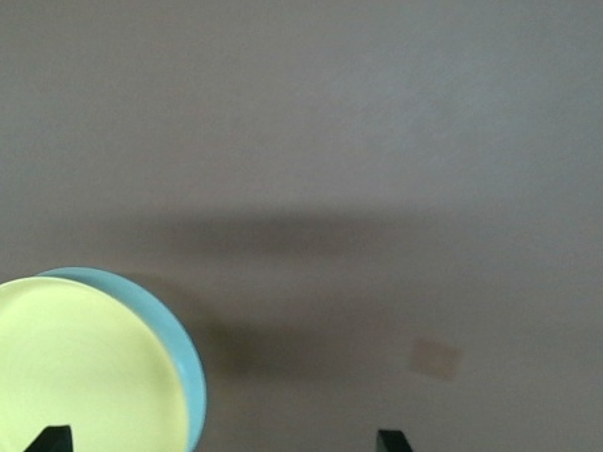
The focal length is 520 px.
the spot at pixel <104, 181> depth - 34.8 centimetres
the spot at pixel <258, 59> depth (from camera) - 32.6 centimetres
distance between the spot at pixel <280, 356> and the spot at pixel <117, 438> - 12.7 centimetres
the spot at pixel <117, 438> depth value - 34.2 centimetres
